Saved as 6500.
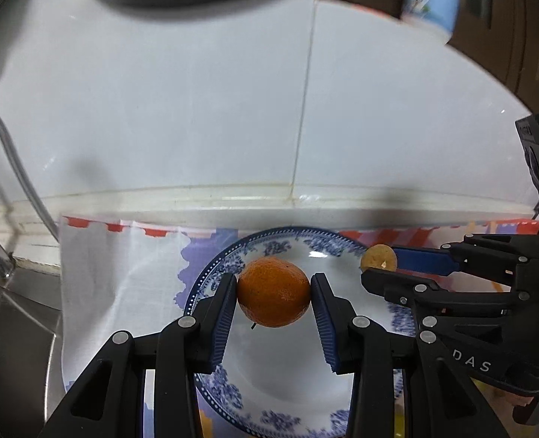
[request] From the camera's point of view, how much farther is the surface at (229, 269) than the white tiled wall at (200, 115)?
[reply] 4.1 centimeters.
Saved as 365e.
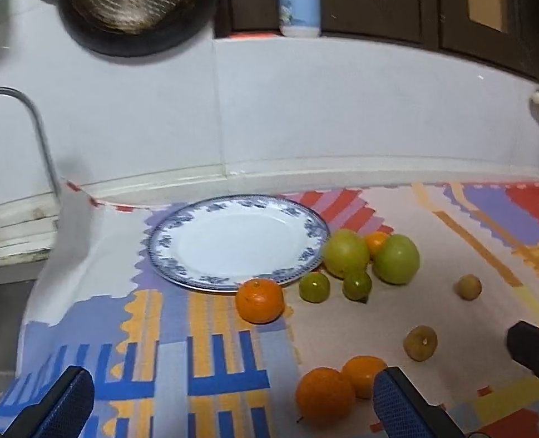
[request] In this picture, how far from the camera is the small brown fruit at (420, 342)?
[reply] 23.8 centimeters.
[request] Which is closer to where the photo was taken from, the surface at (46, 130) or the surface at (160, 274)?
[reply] The surface at (160, 274).
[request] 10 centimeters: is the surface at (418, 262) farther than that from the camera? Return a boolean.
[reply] True
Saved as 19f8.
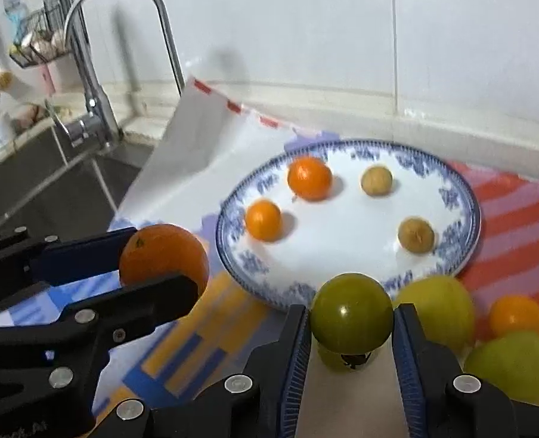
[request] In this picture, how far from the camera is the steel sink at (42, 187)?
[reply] 55.6 centimeters.
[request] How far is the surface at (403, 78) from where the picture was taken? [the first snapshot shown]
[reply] 15.3 centimeters.
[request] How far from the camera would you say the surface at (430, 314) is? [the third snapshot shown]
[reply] 17.0 centimeters.
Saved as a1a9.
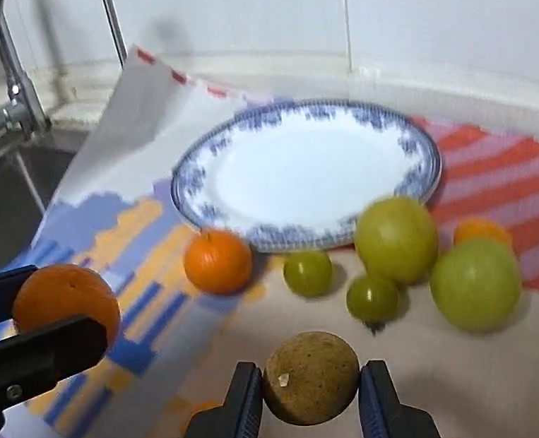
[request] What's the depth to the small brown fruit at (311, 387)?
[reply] 10.4 centimeters.
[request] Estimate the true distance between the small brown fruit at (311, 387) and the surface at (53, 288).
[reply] 8.9 centimeters.
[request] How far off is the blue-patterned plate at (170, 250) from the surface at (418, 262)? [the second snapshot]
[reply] 27.6 centimeters.
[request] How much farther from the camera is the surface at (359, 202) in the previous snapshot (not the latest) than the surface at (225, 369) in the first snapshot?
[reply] 16.1 centimeters.
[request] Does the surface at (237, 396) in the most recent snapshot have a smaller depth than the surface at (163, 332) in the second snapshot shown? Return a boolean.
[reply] True
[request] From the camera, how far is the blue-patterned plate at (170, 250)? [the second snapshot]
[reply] 38.6 centimeters.
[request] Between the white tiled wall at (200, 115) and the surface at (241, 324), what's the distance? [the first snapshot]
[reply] 18.5 centimeters.
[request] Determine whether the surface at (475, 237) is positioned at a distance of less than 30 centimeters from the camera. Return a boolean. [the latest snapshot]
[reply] True
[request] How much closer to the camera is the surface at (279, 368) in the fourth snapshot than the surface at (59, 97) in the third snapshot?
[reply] 81.4 centimeters.
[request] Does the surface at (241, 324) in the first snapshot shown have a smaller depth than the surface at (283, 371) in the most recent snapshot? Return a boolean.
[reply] False
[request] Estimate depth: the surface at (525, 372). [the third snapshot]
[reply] 12.8 centimeters.
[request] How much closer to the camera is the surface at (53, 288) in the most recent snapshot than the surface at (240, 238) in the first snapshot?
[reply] 11.0 centimeters.
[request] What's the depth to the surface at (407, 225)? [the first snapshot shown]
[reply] 27.1 centimeters.
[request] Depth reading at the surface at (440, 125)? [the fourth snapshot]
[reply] 37.8 centimeters.
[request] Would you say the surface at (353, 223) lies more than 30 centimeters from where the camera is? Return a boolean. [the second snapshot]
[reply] True
